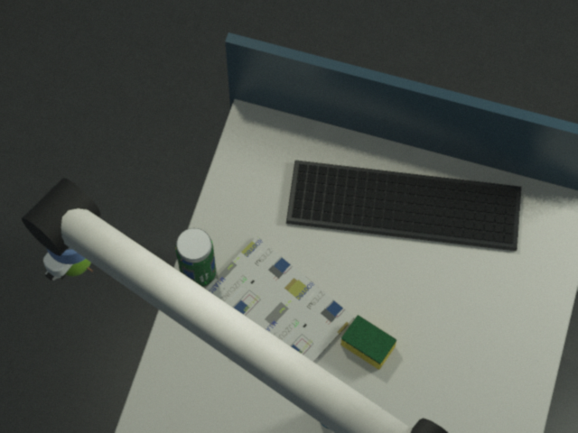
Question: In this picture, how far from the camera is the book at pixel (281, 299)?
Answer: 2.55 m

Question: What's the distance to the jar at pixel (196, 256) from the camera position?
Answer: 2.44 m

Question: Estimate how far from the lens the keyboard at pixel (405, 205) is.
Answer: 2.62 m

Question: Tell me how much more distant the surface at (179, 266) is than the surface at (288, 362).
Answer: 0.76 m

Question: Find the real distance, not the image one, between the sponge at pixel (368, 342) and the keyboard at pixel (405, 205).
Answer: 0.29 m

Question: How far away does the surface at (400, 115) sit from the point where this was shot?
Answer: 2.59 m

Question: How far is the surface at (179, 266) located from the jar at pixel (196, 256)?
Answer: 0.08 m

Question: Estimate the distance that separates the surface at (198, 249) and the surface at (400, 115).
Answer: 0.46 m

